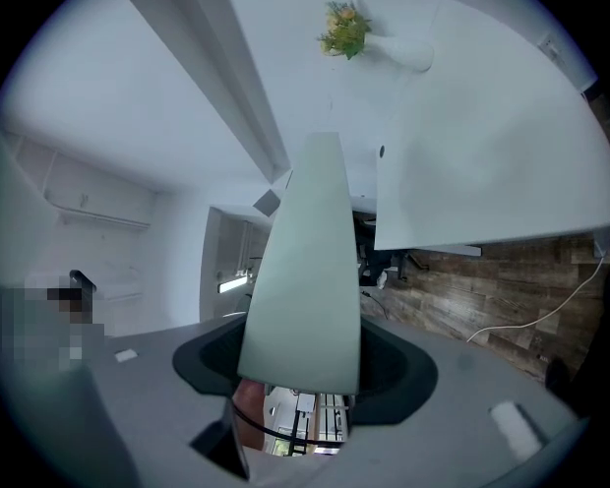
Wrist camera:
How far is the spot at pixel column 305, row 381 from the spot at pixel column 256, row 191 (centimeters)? 131.1
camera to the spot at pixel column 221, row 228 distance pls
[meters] 2.987
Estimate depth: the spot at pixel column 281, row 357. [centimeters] 7.5
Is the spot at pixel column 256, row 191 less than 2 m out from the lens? yes
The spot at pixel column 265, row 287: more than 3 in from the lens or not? yes
